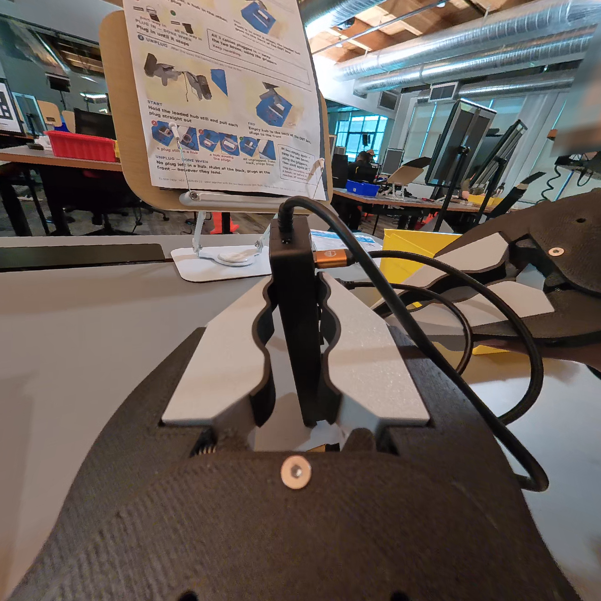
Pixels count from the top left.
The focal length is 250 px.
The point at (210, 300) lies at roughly 384 mm from the camera.
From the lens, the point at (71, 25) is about 4478 mm away.
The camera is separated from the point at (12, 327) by 276 mm.
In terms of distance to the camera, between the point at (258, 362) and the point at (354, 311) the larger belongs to the point at (354, 311).
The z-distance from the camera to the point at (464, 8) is 4151 mm.
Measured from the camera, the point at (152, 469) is 54 mm away.
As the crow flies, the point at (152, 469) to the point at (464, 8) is 6905 mm.
